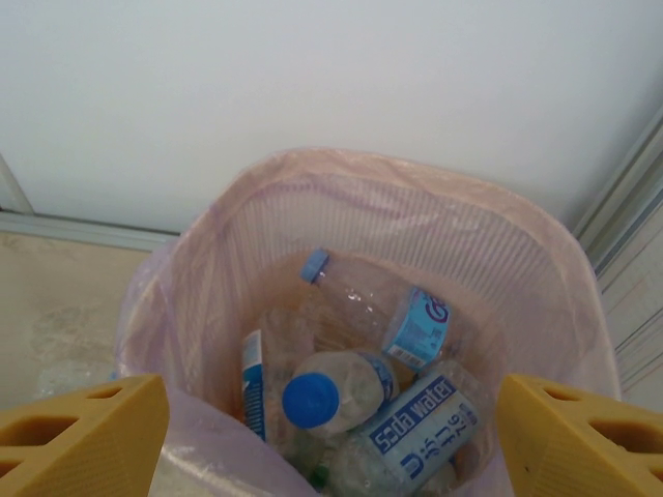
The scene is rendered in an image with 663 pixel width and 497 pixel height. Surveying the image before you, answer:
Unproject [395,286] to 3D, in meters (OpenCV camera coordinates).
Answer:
(0.062, 0.038, 0.381)

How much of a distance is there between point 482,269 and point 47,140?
677 millimetres

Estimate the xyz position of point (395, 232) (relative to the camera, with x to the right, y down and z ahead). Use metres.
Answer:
(0.056, -0.011, 0.346)

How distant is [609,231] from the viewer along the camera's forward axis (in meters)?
0.517

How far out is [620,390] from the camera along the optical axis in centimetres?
19.9

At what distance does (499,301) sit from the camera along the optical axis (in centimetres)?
32.5

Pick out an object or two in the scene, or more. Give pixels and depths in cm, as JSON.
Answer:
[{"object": "bin", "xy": [434, 228], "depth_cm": 33.4}]

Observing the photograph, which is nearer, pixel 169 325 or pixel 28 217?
pixel 169 325

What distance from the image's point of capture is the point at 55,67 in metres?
0.550

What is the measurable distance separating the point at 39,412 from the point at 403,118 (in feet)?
1.727

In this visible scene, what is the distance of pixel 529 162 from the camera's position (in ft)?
1.824

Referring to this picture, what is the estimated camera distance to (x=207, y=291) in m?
0.273

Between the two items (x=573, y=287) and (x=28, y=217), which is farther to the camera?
(x=28, y=217)

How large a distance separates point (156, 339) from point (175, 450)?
6.9cm

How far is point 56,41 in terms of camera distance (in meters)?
0.523

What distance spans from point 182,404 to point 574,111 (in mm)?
540

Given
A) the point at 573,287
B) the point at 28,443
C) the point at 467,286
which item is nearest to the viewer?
the point at 28,443

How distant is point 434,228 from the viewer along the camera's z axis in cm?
33.4
